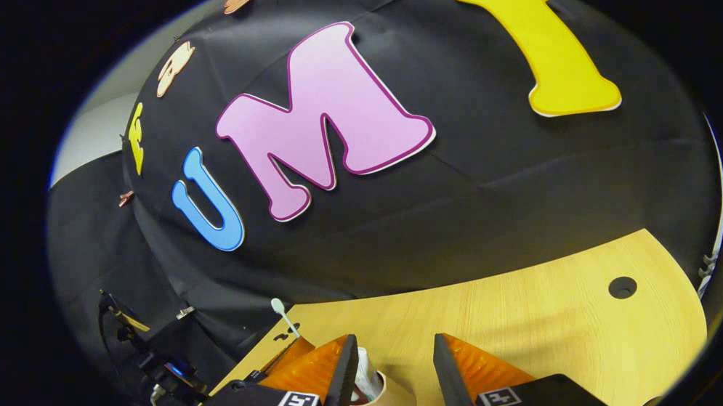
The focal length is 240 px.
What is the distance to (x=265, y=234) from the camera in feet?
1.693

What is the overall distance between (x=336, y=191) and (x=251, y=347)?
0.974m

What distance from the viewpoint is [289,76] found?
0.311 meters

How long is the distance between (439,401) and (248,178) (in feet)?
1.778

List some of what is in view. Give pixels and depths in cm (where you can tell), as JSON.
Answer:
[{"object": "beige cup", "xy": [393, 401], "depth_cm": 18.2}, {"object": "white toothpaste tube", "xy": [365, 382]}]

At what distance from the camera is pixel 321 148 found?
353mm

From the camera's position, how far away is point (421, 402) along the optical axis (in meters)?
0.199

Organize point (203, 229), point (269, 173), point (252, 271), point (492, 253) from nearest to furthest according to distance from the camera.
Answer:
1. point (492, 253)
2. point (269, 173)
3. point (203, 229)
4. point (252, 271)

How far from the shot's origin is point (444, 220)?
0.349 meters

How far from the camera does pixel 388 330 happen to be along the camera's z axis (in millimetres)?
408

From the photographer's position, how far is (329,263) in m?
0.508

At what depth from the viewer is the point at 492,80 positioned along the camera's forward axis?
22.5 centimetres

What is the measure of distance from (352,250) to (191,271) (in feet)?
2.706

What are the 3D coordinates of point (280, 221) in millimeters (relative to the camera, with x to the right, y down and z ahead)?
(-171, 41, 472)

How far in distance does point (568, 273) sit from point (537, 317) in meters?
0.115

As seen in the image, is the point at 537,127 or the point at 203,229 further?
the point at 203,229

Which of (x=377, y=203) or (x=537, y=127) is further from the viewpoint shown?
(x=377, y=203)

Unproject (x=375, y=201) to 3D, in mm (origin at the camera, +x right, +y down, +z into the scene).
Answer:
(22, -3, 371)
